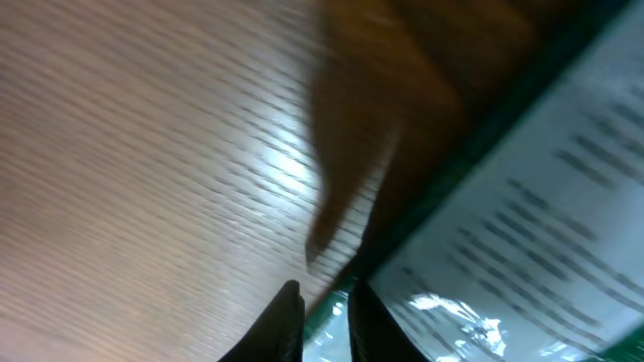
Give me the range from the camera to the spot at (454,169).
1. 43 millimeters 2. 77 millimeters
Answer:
2
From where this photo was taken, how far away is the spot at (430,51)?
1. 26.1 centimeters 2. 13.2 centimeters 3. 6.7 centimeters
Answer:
3
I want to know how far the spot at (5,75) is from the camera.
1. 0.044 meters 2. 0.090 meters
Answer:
2
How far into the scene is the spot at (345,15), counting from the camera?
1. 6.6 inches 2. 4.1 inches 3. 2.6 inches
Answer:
3
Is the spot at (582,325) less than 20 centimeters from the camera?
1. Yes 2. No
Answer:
1
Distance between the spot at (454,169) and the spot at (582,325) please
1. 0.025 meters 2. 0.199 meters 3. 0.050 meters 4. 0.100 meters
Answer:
3
